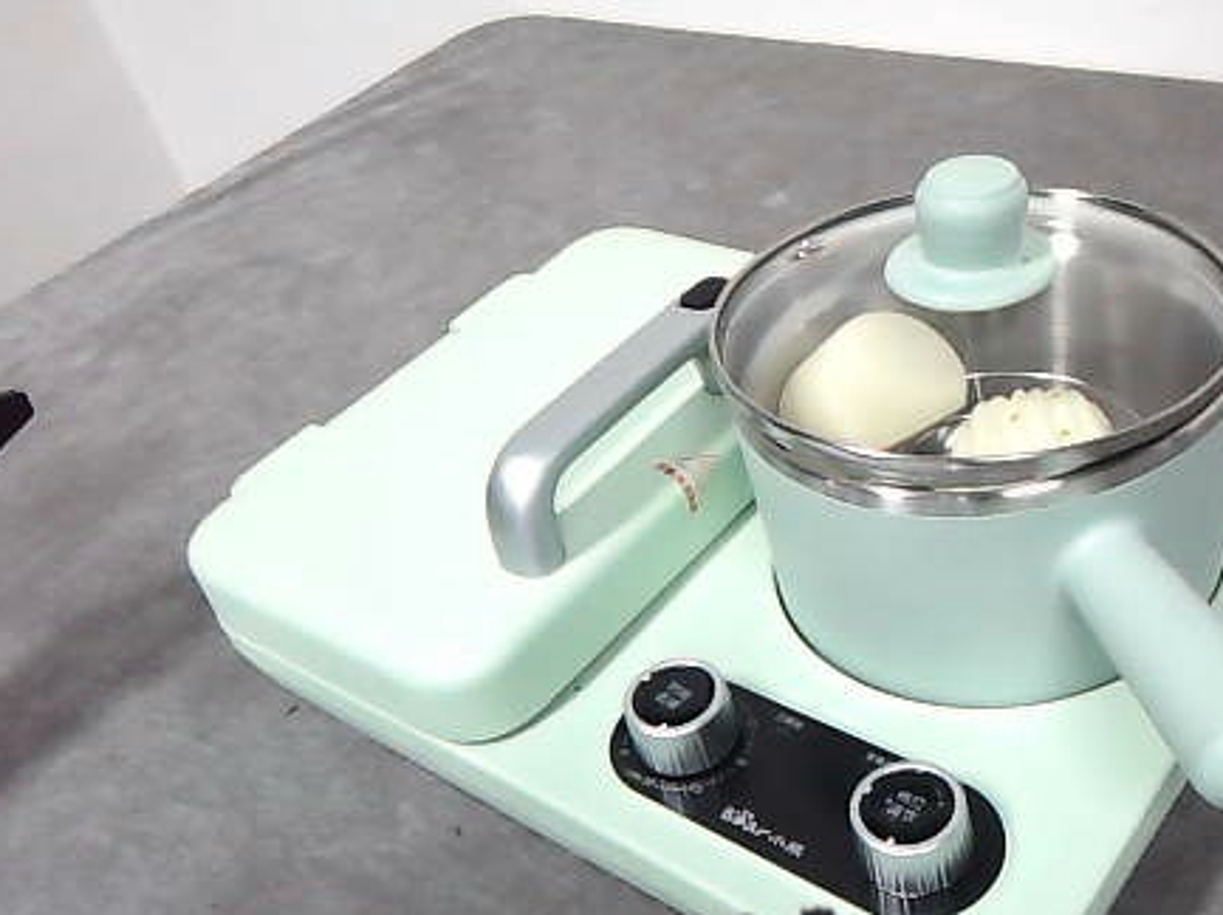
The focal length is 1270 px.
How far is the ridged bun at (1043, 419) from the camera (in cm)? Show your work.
Physical size: about 4.8 cm
Edges: (947, 436), (1103, 410)
Size in pixels = sqrt((1103 - 947)^2 + (436 - 410)^2) = 158 px
Distance from the camera = focal length * physical size / size in pixels = 1270 * 4.8 / 158 = 38.6 cm
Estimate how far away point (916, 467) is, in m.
0.337
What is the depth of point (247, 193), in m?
0.889
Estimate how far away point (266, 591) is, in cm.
44.0
